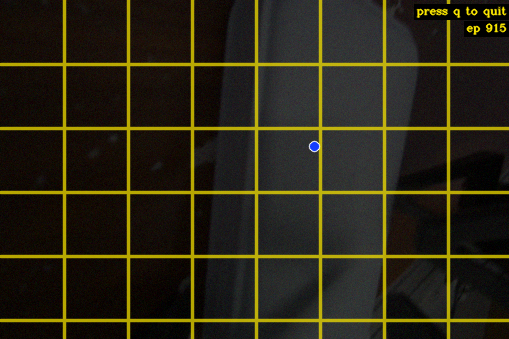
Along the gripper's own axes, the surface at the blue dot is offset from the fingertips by 1.0cm to the right, 5.0cm up and 1.5cm forward.
